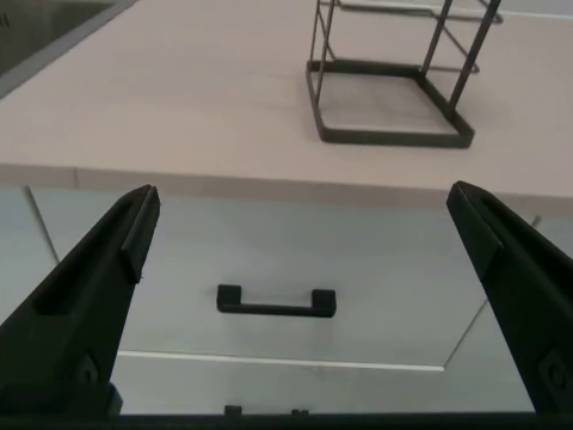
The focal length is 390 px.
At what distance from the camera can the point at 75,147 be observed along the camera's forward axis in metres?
0.23

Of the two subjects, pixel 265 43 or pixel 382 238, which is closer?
pixel 382 238

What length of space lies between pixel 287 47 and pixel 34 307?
16.57 inches

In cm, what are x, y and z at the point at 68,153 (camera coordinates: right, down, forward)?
(-12.7, -3.6, 22.7)

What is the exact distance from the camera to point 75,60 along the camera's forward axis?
0.35 m

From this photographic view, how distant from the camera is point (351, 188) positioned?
0.785 ft

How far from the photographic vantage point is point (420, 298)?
1.063 feet

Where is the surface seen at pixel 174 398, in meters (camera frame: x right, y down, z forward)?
(-0.122, 0.200, 0.422)

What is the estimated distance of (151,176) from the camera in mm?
226

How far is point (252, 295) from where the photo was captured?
320mm

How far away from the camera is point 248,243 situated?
284 mm

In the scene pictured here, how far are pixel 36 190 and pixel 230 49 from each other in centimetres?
25.3

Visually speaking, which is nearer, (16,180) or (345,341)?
(16,180)

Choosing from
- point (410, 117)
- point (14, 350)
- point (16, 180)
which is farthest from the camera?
point (410, 117)

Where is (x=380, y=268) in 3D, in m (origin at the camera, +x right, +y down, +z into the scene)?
(0.072, 0.041, 0.301)

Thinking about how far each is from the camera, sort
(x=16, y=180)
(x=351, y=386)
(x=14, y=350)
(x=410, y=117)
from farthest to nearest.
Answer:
(x=351, y=386) > (x=410, y=117) > (x=16, y=180) > (x=14, y=350)

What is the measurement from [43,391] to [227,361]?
335 millimetres

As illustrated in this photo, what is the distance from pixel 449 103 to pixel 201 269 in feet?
0.77

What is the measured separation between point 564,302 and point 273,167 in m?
0.18

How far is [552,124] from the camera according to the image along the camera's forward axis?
31.7cm

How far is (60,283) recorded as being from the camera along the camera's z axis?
86 millimetres

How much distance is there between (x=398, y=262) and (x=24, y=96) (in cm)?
30.1
